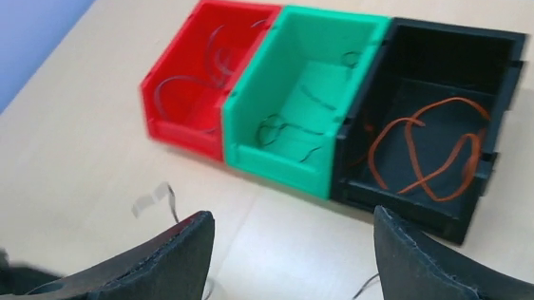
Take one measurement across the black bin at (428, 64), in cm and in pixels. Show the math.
Real span ≈ 11.6 cm
Opposite edges: (359, 92), (496, 141)
Span in pixels = √((496 - 359)² + (141 - 92)²) = 145 px
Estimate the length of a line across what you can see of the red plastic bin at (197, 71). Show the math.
Real span ≈ 18.0 cm
Opposite edges: (173, 144), (228, 0)
Span in pixels = √((228 - 173)² + (144 - 0)²) = 154 px
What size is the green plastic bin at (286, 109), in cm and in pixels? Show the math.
Real span ≈ 18.1 cm
Opposite edges: (267, 177), (325, 11)
Span in pixels = √((325 - 267)² + (177 - 11)²) = 176 px
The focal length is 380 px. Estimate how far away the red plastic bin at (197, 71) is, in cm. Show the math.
Distance = focal length · real span / span in pixels = 380 · 18.0 / 154 = 44.4 cm
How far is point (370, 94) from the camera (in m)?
0.34
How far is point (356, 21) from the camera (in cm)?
36.9
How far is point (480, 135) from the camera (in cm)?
36.1
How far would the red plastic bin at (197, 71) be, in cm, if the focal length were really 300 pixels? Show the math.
Distance = focal length · real span / span in pixels = 300 · 18.0 / 154 = 35.1 cm
